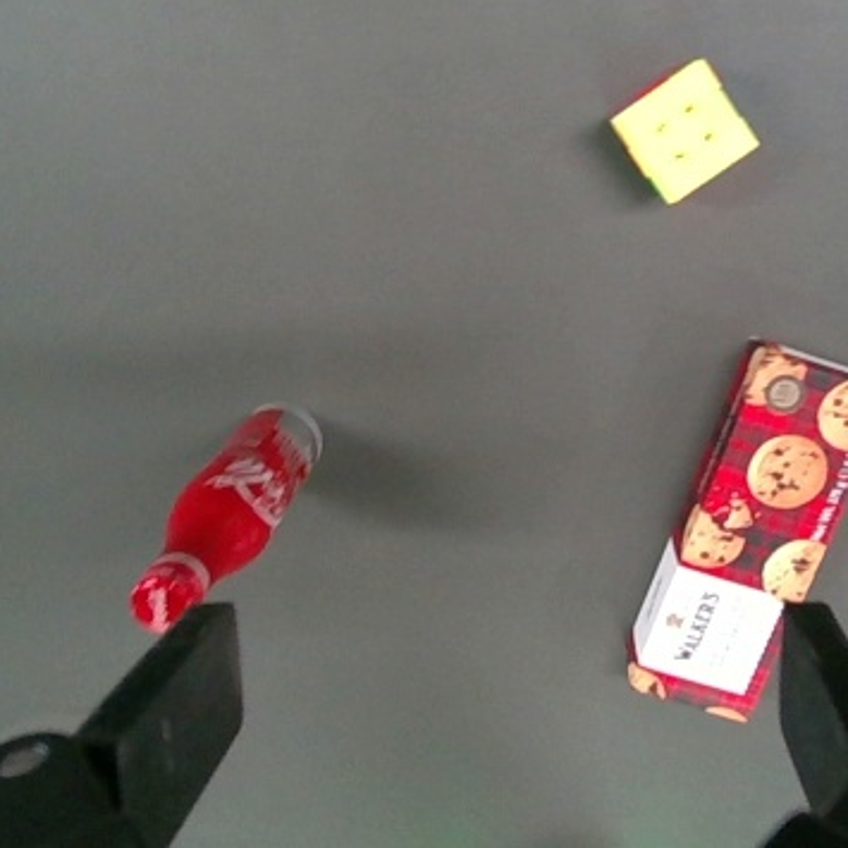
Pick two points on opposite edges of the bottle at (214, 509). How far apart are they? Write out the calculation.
Real span ≈ 5.1 cm
Edges: (187, 485), (261, 550)
Apparent span = sqrt((261 - 187)^2 + (550 - 485)^2) = 98 px
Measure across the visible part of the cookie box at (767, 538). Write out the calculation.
Real span ≈ 8.9 cm
Edges: (689, 507), (820, 560)
Apparent span = sqrt((820 - 689)^2 + (560 - 507)^2) = 141 px
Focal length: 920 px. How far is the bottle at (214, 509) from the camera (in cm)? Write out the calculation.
Depth = focal length * real span / apparent span = 920 * 5.1 / 98 = 47.9 cm
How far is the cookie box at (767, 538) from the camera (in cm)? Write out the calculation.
Depth = focal length * real span / apparent span = 920 * 8.9 / 141 = 58.1 cm
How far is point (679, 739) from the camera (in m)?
0.646
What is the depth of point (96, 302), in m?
0.561
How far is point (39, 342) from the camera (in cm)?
56.6
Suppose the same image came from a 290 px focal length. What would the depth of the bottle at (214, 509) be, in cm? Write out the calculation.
Depth = focal length * real span / apparent span = 290 * 5.1 / 98 = 15.1 cm
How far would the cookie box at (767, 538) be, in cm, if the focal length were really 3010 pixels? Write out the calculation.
Depth = focal length * real span / apparent span = 3010 * 8.9 / 141 = 190.0 cm
